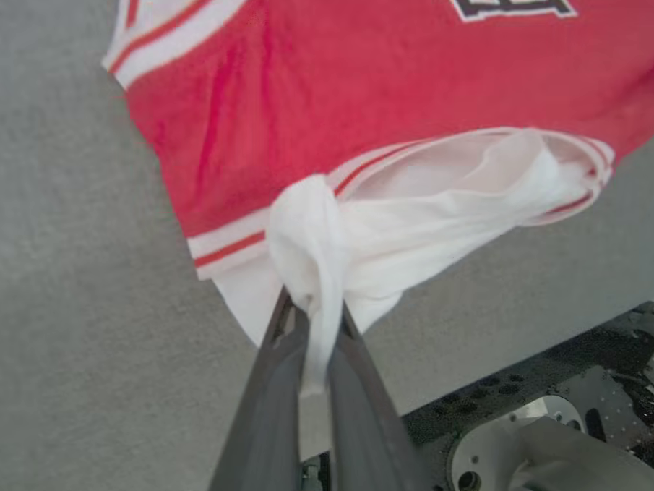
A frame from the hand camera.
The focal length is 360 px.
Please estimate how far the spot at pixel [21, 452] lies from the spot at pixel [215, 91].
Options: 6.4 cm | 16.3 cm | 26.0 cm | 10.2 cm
16.3 cm
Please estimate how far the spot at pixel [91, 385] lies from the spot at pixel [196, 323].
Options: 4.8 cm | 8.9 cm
4.8 cm
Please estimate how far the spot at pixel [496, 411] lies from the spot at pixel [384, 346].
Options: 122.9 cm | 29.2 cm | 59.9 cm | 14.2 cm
29.2 cm
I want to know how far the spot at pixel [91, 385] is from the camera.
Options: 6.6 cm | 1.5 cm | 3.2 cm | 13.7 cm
13.7 cm
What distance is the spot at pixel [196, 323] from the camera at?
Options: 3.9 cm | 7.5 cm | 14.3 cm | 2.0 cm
14.3 cm
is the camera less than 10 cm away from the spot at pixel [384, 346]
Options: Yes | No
No
